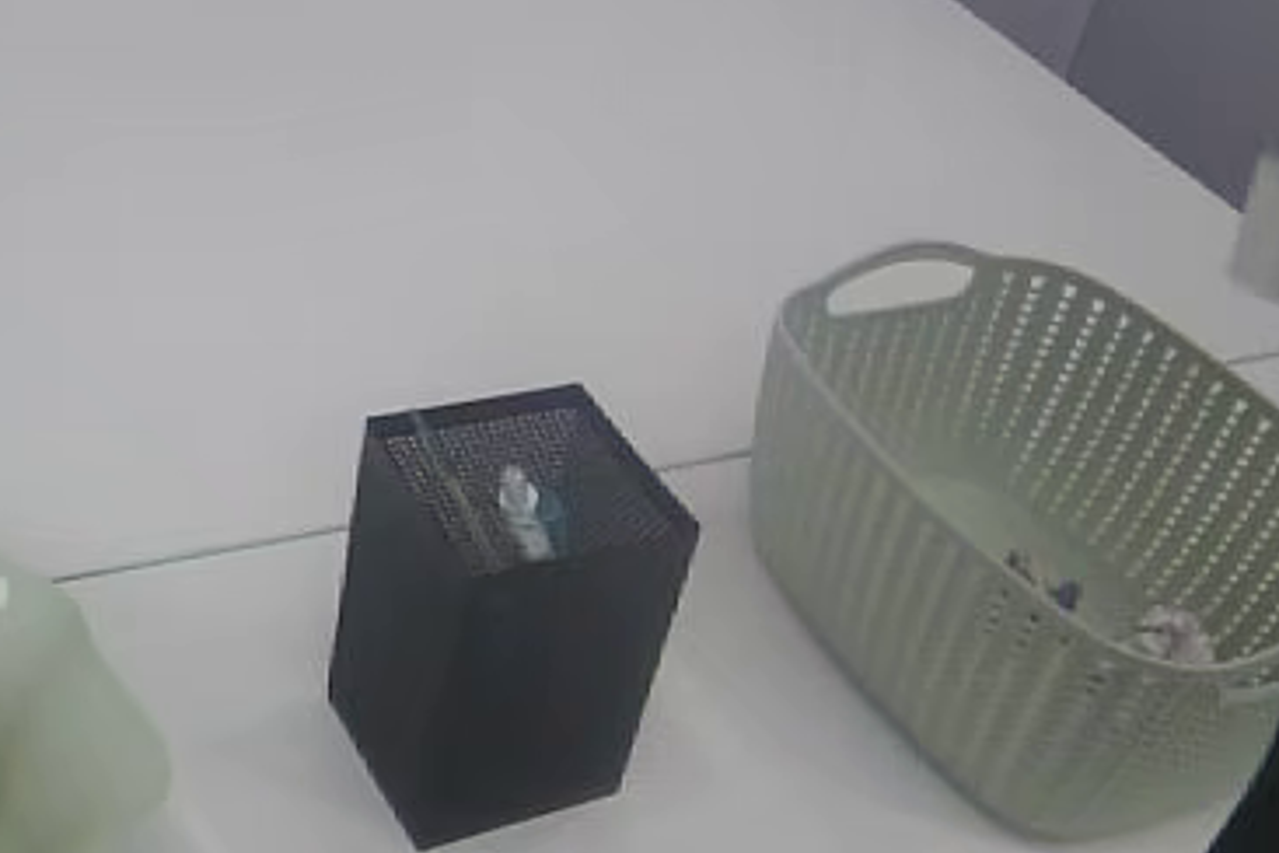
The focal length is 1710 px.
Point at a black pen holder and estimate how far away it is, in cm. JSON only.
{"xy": [522, 547], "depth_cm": 44.5}
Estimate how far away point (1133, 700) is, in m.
0.487
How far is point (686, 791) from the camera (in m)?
0.543
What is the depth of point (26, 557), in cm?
57.6
